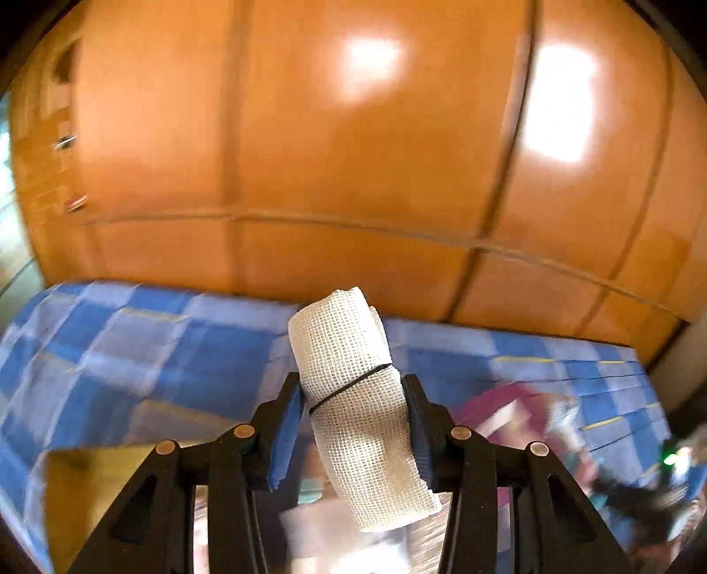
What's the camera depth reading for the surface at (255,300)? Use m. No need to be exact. 0.46
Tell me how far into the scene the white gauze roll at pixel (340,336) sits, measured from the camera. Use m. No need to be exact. 0.11
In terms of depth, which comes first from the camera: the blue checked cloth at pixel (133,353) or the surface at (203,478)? surface at (203,478)
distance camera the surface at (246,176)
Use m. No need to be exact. 0.33
